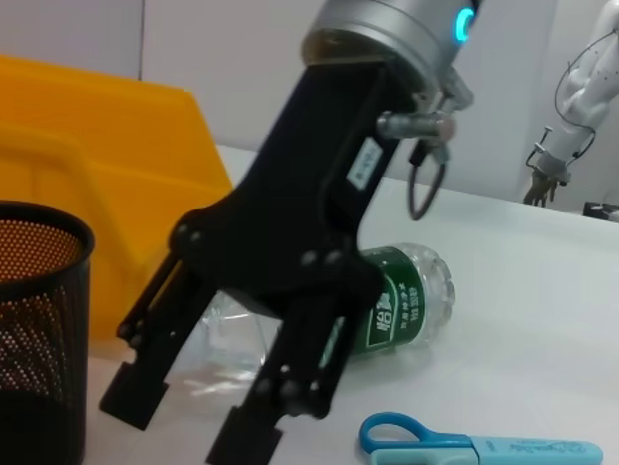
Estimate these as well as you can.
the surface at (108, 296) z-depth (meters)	0.437
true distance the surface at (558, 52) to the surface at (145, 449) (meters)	2.207
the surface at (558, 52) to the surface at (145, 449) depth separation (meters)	1.958
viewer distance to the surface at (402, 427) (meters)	0.411
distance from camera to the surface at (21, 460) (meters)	0.332
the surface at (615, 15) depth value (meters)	1.970
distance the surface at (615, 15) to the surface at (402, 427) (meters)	1.827
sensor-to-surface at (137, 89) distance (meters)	0.529
